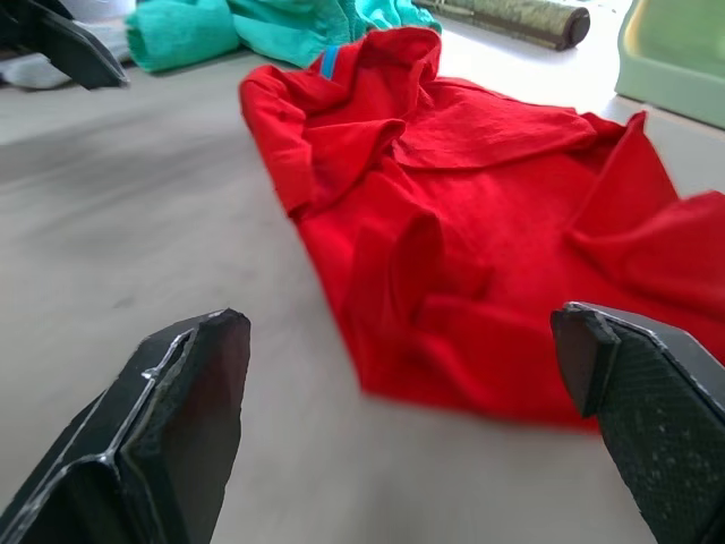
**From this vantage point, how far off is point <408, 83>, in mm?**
Roughly 314 mm.

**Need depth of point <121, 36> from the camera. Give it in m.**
Roughly 0.42 m.

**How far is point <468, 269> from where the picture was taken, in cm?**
Roughly 18 cm.

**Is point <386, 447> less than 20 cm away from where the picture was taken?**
Yes.

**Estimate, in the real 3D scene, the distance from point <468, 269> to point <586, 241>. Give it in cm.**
Roughly 5 cm.

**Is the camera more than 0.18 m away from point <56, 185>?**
Yes.

